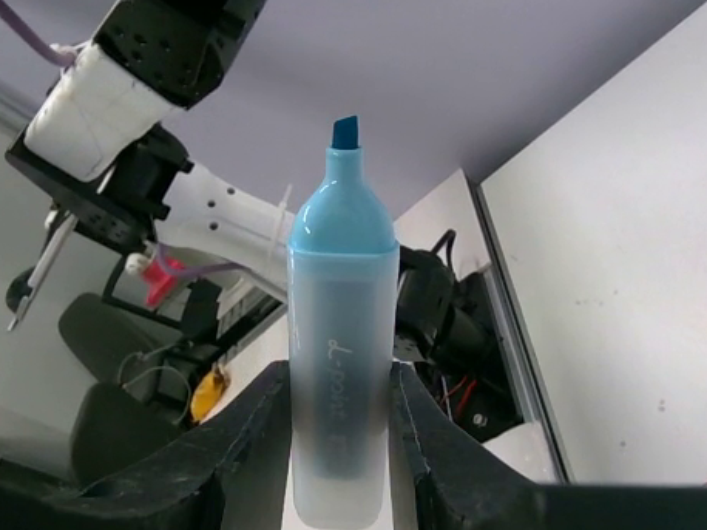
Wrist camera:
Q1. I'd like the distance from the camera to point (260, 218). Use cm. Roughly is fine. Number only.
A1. 51

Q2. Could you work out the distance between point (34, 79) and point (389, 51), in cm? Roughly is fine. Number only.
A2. 40

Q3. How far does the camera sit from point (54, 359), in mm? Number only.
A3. 2609

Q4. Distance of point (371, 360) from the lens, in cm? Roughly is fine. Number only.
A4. 13

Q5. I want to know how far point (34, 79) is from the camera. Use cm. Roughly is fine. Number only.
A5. 70

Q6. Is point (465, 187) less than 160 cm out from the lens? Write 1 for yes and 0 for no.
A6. 1

